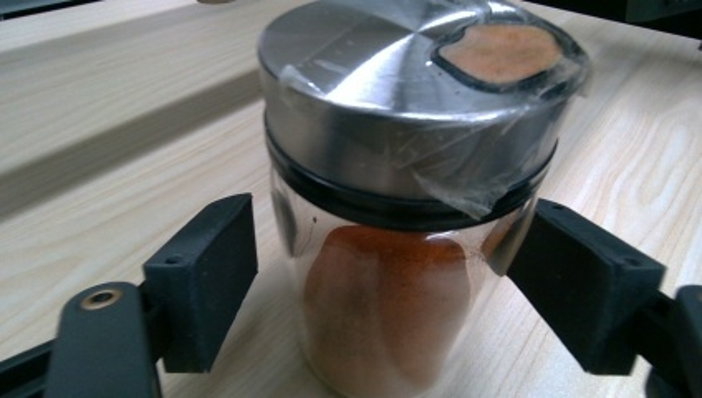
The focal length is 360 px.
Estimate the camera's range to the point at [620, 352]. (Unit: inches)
3 in
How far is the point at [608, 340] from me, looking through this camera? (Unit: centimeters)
7 cm
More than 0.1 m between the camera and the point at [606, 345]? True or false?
false
